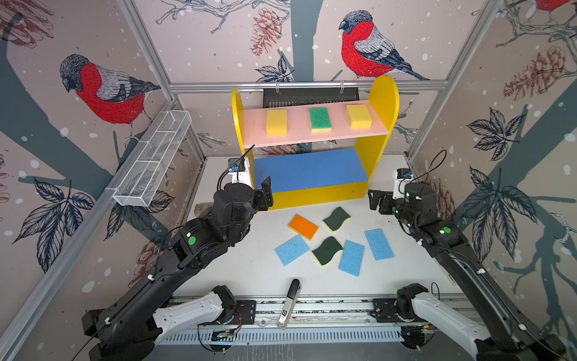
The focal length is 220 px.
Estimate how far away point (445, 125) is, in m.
0.982
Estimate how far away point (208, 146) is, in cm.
122.6
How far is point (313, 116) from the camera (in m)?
0.765
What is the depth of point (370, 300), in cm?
77.6
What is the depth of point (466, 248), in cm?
47.7
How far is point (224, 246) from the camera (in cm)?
41.6
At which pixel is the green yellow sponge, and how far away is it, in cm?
(319, 118), 75.6 cm
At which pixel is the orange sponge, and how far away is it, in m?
(303, 227), 0.948 m
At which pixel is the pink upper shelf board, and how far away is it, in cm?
(298, 131), 73.9 cm
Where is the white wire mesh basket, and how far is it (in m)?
(143, 175), 0.741 m
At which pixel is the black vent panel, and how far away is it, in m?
(271, 97), 0.948 m
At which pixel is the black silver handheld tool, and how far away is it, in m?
(295, 288), 0.747 m
